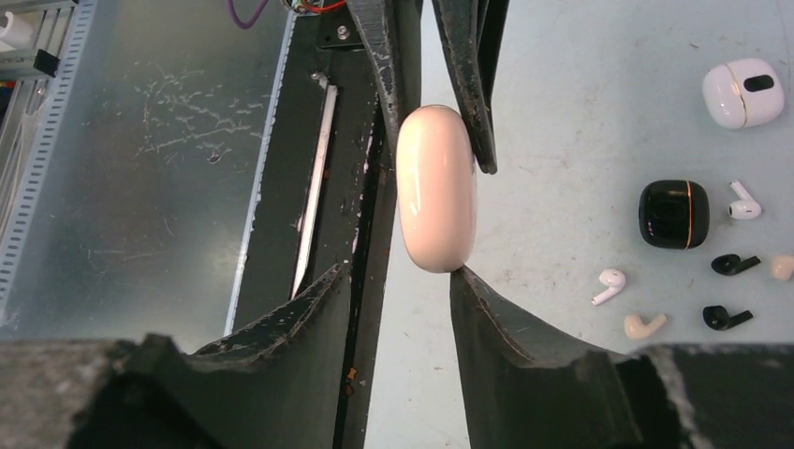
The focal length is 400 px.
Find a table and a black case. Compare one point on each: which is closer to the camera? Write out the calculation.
Table: at (580, 112), depth ≈ 35.3 cm
Black case: at (673, 213), depth ≈ 29.6 cm
Compare the depths: 29.6 < 35.3
Answer: black case
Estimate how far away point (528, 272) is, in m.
0.337
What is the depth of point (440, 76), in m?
0.399
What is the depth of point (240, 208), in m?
0.431
